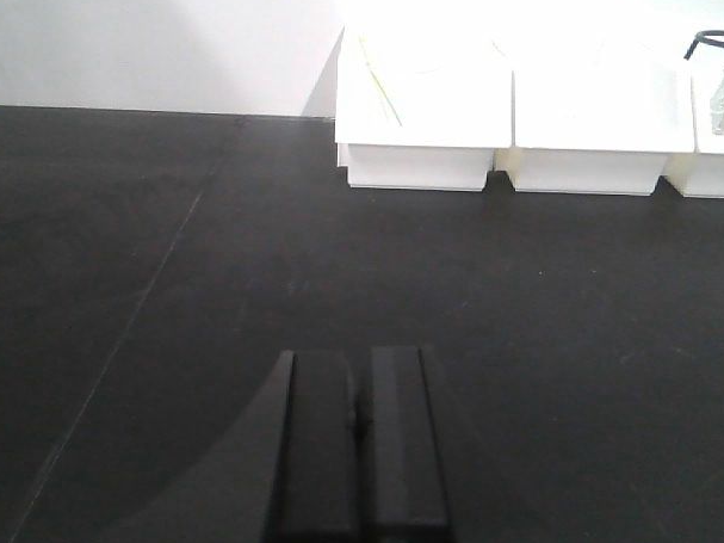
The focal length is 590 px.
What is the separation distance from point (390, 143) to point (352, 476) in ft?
1.489

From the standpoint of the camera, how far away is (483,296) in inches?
16.36

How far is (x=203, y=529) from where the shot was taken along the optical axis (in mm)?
66

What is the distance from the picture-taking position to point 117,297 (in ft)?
1.313

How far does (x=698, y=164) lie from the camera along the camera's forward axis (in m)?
0.531

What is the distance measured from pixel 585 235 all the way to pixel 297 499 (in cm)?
46.5

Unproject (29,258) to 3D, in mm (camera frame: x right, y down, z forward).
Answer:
(-246, -10, 438)

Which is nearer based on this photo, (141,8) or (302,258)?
(302,258)

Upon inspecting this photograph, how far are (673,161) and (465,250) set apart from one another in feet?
0.838

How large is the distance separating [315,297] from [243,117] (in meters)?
0.396

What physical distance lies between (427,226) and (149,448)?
0.285m

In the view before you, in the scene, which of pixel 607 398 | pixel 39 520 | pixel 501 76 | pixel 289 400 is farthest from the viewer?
pixel 501 76

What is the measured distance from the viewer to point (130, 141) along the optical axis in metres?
0.642

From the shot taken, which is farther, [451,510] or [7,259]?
[7,259]

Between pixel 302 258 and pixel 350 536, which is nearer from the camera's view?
pixel 350 536

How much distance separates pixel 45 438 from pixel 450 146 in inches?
14.64

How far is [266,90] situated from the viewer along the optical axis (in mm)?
724

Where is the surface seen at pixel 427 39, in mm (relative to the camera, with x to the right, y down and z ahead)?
(77, -270, 681)

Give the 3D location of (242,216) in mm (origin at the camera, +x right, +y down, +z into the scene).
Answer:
(-102, -47, 502)

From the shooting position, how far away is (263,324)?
381mm

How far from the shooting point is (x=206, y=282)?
418mm

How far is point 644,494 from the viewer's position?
0.289m

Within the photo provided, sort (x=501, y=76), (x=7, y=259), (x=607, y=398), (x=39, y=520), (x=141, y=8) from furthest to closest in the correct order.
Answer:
(x=141, y=8) → (x=501, y=76) → (x=7, y=259) → (x=607, y=398) → (x=39, y=520)
